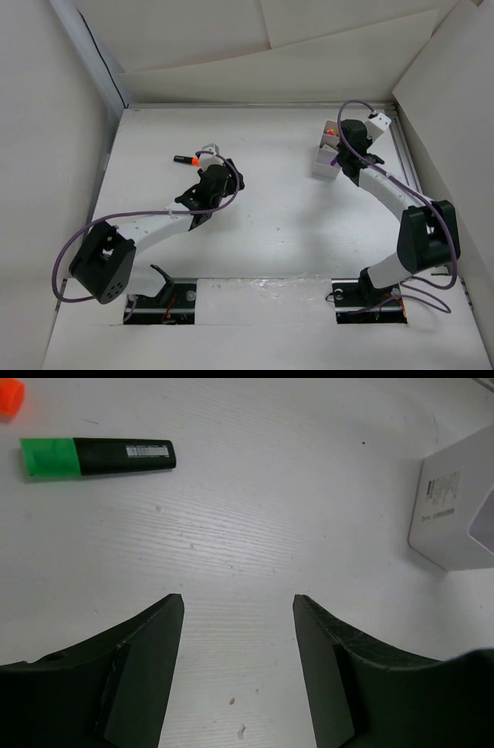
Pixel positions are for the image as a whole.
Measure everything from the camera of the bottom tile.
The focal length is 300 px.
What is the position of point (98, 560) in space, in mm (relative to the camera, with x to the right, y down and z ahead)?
(-112, -5, 223)

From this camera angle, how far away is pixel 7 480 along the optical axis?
0.205 meters

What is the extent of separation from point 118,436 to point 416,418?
40.3cm

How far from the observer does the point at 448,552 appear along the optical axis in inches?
14.25

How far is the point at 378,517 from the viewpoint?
363 millimetres

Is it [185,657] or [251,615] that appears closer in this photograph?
[185,657]

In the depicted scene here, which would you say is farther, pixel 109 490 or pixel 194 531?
pixel 194 531

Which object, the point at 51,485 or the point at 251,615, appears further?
the point at 251,615

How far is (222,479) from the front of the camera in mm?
277

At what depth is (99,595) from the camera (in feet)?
0.724

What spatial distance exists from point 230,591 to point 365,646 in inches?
7.51

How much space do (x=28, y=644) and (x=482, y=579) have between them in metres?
0.555

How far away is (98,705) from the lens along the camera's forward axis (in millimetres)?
68

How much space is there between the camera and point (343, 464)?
34.7 cm

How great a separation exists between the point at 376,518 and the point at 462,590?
0.183 m

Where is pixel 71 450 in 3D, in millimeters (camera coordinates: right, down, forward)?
(-124, -82, 210)

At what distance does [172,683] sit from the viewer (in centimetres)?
23.5
